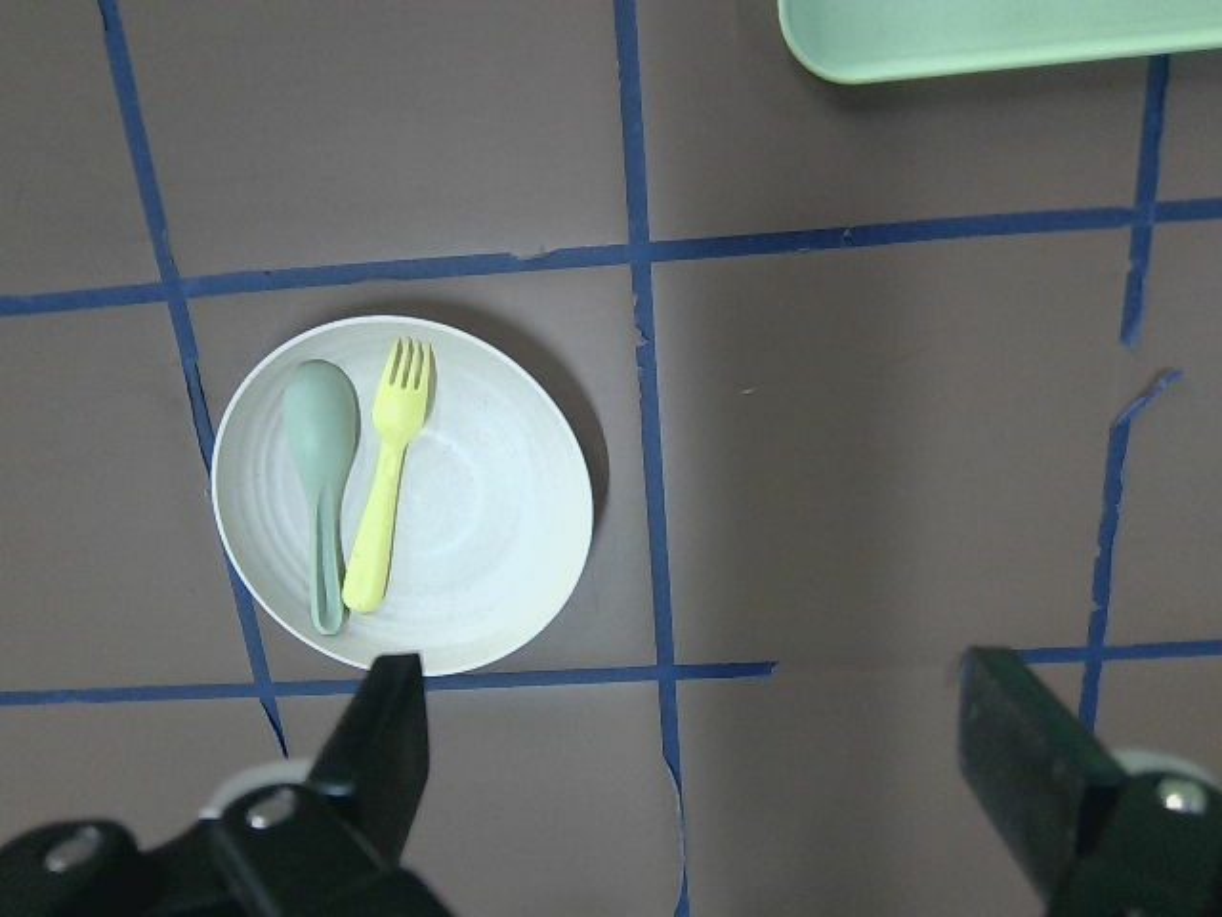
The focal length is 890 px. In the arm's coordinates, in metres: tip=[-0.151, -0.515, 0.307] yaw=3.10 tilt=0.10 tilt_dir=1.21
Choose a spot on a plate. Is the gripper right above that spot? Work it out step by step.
Plate: at (487, 516)
Where the gripper would land: (680, 352)
Offset right in the image ≈ -0.104 m
Offset up in the image ≈ -0.088 m
Image right, in the arm's axes = (cos(yaw), sin(yaw)) = (cos(3.10), sin(3.10)) = (-0.999, 0.042)
Image up, in the arm's axes = (-sin(yaw), cos(yaw)) = (-0.042, -0.999)
Move = offset right · image right + offset up · image up = -0.104 · (-0.999, 0.042) + (-0.088) · (-0.042, -0.999) = (0.108, 0.084) m
Target = tip + move = (-0.151, -0.515) + (0.108, 0.084) = (-0.043, -0.431) m
Length of the move = √(0.108² + 0.084²) = 0.137 m
Lined up (within 0.02 m)? 0.137 ≥ 0.02, so no
